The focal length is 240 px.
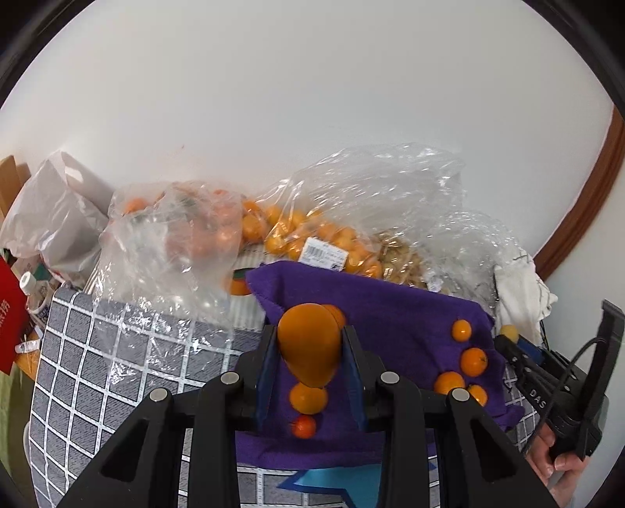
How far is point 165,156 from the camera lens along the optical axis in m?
0.304

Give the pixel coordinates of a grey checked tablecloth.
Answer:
[98, 364]

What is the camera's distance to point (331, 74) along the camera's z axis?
8.99 inches

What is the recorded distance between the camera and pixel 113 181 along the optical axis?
12.69 inches

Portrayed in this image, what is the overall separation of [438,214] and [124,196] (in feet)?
1.479

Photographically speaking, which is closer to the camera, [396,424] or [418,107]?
[396,424]

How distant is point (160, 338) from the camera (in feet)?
0.686

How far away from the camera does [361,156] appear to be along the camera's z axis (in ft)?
0.923

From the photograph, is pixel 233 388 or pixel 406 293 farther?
pixel 406 293

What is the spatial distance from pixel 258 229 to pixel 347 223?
12.7 centimetres

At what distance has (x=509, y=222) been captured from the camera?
0.386 m

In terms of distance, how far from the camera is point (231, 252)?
0.256 meters

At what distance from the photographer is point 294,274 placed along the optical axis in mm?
273

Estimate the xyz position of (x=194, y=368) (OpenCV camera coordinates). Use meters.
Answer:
(-0.112, 0.096, 0.205)

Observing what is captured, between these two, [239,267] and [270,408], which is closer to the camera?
[270,408]

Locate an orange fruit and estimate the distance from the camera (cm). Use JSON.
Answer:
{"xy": [309, 344], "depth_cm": 10.4}

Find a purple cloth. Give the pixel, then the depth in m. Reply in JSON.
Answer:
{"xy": [391, 313], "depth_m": 0.301}

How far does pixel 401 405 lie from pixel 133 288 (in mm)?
263

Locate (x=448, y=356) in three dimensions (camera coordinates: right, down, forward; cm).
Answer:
(19.5, 11.8, 27.9)

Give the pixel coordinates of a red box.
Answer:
(10, 313)

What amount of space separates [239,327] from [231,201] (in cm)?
16.4
